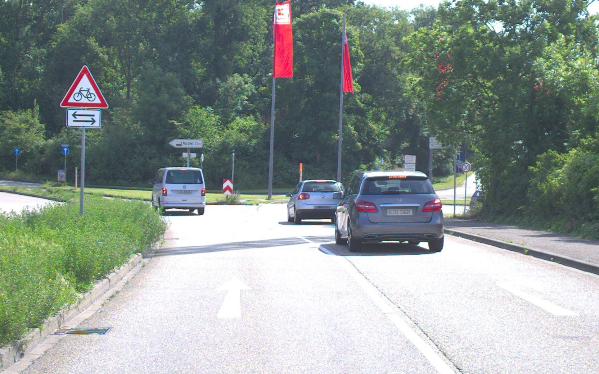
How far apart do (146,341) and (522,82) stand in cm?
2827

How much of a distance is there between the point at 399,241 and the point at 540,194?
14.6m

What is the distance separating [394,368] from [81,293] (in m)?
4.78

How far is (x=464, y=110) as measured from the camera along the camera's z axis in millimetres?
41011

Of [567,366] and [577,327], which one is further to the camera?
[577,327]

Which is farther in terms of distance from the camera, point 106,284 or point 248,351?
point 106,284

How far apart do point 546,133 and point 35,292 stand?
27721mm

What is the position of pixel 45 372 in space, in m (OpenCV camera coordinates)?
(-2.07, 1.50, 10.05)

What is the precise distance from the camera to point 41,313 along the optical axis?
35.1 ft

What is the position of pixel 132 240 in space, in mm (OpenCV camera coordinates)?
(-2665, 848, 19632)

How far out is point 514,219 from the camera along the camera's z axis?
3871cm

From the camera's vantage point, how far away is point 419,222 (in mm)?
22114

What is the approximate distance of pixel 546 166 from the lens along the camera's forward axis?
3782 centimetres

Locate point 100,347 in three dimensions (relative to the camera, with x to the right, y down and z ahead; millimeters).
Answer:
(-1843, 1472, 11385)

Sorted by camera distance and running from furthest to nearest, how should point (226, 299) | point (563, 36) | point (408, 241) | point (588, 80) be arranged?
point (563, 36)
point (588, 80)
point (408, 241)
point (226, 299)

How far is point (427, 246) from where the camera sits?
22040mm

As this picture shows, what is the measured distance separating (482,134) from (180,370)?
105 ft

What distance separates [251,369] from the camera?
10.1 meters

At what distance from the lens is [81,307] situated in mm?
13237

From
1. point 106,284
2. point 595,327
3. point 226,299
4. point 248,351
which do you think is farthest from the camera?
point 226,299

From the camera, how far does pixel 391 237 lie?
22051mm

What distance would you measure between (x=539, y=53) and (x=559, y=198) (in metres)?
7.80

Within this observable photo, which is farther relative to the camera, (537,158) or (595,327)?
(537,158)
